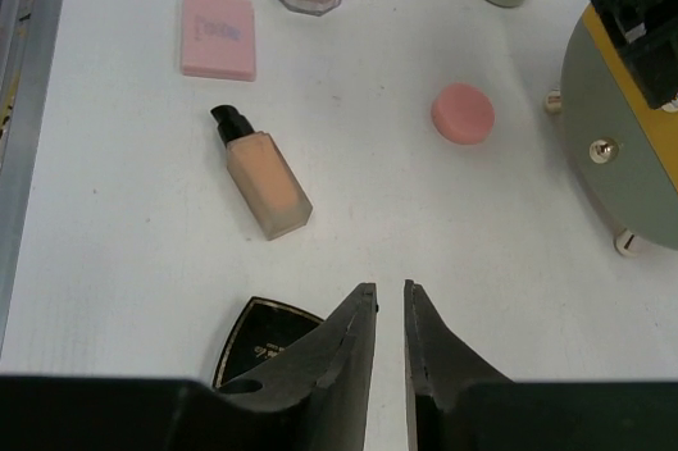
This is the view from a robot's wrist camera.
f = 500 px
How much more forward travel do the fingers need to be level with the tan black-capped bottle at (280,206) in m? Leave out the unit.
0.148
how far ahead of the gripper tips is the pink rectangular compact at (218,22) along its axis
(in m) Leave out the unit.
0.301
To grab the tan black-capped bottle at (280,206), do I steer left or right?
left
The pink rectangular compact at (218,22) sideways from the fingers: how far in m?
left by 0.148
